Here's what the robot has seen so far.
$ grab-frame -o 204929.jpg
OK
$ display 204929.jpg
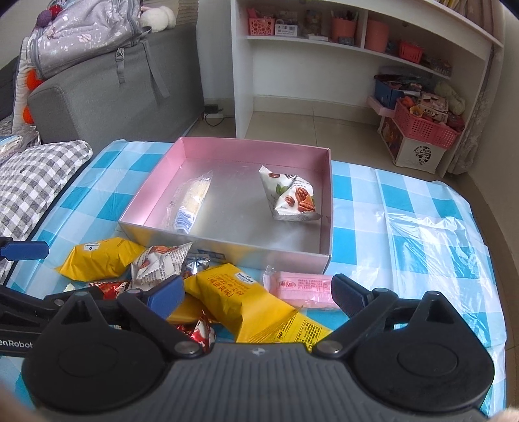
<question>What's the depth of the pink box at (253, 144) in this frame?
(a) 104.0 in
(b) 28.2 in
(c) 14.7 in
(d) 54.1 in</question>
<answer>c</answer>
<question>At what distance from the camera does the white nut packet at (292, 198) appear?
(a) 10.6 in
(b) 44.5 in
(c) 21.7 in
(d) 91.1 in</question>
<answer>a</answer>
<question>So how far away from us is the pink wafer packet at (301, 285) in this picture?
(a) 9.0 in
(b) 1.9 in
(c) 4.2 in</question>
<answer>a</answer>
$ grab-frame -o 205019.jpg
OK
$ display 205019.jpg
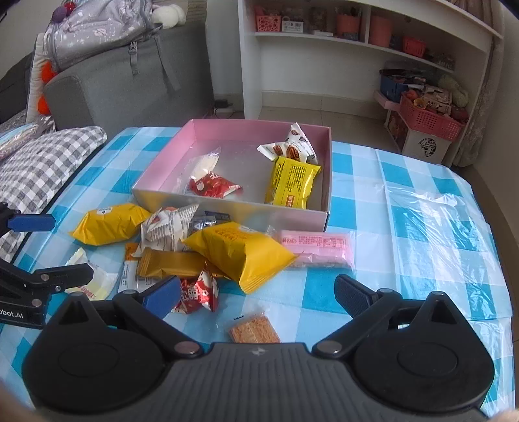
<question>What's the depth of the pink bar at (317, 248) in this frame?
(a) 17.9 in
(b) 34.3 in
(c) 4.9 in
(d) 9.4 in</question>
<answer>d</answer>
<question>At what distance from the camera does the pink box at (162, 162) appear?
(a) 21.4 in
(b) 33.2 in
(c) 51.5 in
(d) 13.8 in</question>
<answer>d</answer>
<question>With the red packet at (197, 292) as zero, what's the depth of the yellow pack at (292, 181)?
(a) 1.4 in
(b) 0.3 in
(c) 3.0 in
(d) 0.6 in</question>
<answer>c</answer>
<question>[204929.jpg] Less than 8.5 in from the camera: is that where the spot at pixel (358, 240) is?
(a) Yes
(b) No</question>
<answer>b</answer>
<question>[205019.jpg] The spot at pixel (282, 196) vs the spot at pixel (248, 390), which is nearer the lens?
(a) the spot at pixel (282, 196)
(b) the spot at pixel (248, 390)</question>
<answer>b</answer>
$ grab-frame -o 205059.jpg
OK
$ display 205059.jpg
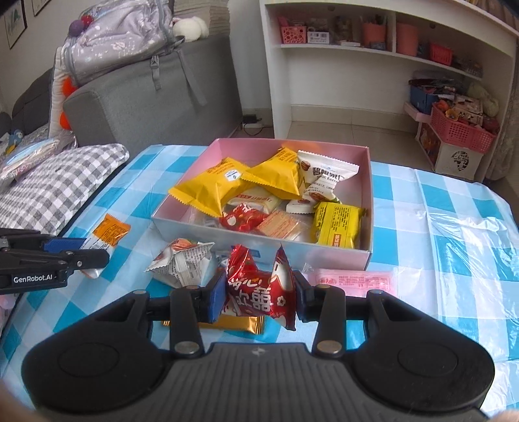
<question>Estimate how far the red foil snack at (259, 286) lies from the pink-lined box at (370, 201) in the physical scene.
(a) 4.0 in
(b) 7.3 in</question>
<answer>b</answer>
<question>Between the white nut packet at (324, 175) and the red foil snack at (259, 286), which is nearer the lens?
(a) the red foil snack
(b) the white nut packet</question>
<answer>a</answer>
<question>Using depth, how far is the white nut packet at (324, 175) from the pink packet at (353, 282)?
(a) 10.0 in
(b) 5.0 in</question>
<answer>b</answer>
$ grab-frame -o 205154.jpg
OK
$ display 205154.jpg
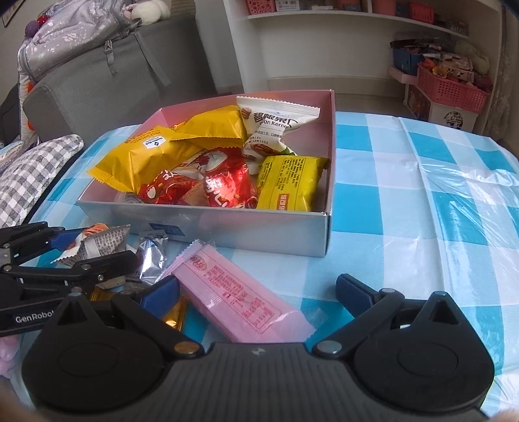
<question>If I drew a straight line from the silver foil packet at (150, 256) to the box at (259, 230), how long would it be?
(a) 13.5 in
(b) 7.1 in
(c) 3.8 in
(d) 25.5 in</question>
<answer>c</answer>
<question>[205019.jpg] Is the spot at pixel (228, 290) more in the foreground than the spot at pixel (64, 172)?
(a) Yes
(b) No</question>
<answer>a</answer>
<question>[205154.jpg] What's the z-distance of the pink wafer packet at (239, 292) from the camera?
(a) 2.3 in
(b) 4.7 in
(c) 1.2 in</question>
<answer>b</answer>
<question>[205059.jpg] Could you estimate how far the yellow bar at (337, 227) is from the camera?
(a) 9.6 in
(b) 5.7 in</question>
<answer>a</answer>
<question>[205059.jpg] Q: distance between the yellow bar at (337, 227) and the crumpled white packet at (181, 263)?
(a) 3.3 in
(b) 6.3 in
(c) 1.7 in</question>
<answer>b</answer>
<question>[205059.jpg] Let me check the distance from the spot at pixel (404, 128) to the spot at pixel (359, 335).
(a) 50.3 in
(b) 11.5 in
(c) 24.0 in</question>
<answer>a</answer>
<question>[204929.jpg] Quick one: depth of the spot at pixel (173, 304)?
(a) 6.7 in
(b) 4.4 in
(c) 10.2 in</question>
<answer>b</answer>
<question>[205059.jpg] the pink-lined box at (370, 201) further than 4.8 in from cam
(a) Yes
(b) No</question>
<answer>a</answer>
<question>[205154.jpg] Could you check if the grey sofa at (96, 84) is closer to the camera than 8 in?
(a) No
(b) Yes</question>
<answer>a</answer>
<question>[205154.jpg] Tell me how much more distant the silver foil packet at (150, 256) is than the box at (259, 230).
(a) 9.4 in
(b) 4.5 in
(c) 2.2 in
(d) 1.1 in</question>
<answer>d</answer>
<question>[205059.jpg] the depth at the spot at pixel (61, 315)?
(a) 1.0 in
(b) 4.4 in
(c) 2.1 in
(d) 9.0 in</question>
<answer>d</answer>
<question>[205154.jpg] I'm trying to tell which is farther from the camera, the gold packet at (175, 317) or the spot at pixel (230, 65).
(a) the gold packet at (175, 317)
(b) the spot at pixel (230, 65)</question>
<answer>b</answer>
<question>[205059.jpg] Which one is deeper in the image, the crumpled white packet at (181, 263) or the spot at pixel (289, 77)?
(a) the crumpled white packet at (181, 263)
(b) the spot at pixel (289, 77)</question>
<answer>b</answer>
